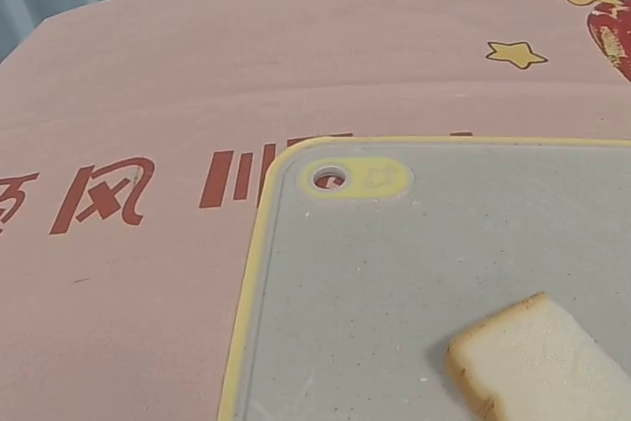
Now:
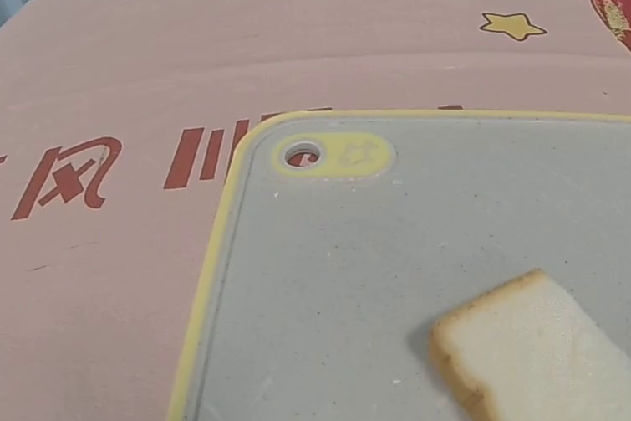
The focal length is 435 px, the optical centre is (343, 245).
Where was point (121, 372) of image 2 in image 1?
[170, 376]
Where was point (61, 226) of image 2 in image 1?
[100, 241]
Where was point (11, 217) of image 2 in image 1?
[48, 231]
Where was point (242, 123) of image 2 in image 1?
[270, 147]
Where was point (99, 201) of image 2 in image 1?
[137, 218]
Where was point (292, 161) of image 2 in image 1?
[320, 183]
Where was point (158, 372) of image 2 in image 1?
[206, 375]
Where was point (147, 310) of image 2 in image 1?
[192, 320]
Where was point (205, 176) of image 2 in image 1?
[237, 196]
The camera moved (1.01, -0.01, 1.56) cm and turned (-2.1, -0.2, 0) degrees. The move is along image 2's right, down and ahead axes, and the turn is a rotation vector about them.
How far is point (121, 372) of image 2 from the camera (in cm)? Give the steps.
In image 1: (170, 376)
Lens distortion: too large to triangulate
Depth by eye ≈ 11.5 cm
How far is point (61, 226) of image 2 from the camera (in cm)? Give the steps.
In image 1: (100, 241)
Lens distortion: too large to triangulate
Depth by eye ≈ 15.3 cm
